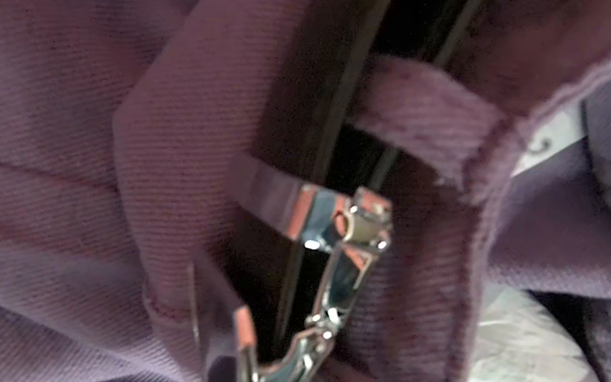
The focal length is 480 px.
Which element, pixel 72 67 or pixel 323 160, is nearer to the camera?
pixel 323 160

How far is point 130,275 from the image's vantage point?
0.111 meters

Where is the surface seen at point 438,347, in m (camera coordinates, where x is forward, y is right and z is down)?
(0.080, 0.022, 0.025)

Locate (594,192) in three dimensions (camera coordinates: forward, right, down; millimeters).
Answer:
(118, 69, 1)

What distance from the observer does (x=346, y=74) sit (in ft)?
0.245

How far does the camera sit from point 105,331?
0.110 meters

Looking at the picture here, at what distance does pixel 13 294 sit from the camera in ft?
0.335

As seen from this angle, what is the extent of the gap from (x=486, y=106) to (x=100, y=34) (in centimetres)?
8.6

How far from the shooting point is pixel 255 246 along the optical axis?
0.083 meters

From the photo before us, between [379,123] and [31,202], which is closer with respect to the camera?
[379,123]

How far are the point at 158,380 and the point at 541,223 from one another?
0.104 m

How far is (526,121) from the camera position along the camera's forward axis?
0.072 metres

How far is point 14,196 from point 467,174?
0.093 meters

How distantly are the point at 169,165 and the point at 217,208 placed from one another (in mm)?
15

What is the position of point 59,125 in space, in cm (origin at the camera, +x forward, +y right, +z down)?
(10.9, -5.5, -1.3)

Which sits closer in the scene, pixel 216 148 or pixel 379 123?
pixel 379 123

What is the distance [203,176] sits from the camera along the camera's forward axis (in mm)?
102

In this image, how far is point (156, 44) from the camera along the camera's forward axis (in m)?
0.118

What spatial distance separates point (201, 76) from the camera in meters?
0.106

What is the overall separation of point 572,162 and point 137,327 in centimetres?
11.2

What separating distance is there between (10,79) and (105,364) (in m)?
0.065
